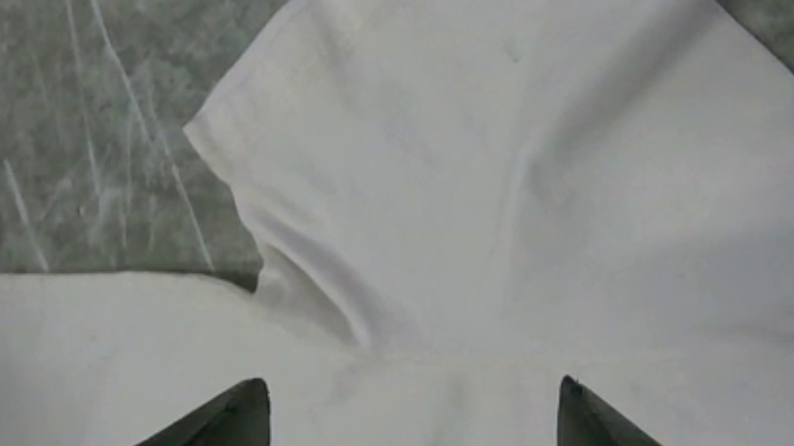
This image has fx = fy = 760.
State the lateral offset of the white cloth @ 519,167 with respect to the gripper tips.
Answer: 0.029 m to the right.
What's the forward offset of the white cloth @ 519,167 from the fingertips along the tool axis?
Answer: ~0.098 m.
